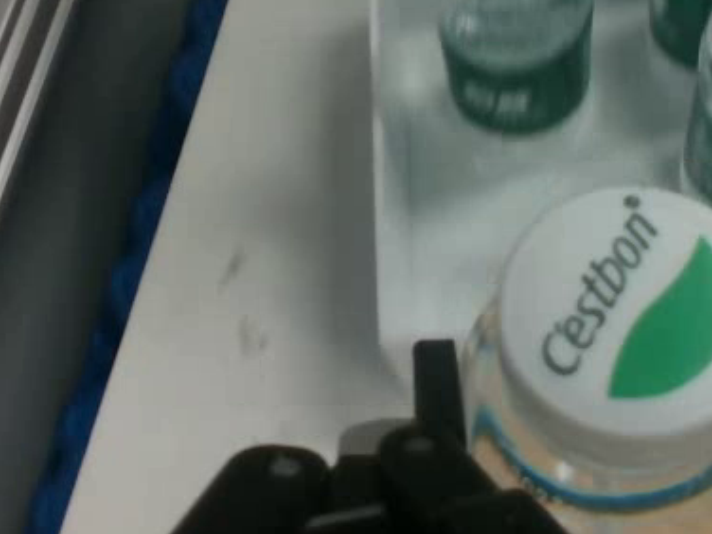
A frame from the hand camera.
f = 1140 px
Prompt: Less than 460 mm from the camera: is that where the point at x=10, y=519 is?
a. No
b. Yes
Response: a.

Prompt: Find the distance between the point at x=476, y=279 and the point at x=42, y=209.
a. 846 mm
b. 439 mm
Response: b.

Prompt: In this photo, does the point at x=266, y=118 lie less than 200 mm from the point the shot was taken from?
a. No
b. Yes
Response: a.

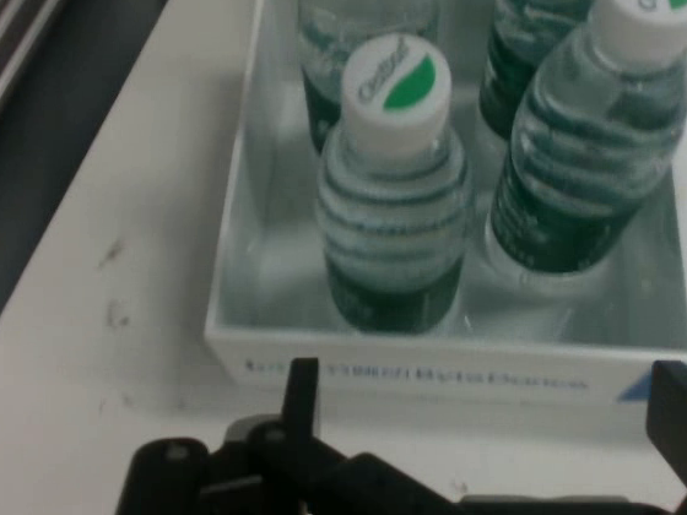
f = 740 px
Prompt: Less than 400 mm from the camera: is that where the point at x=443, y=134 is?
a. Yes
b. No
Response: a.

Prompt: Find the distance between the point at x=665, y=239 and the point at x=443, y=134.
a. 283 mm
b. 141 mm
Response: b.

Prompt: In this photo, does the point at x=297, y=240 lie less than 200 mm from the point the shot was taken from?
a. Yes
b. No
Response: b.

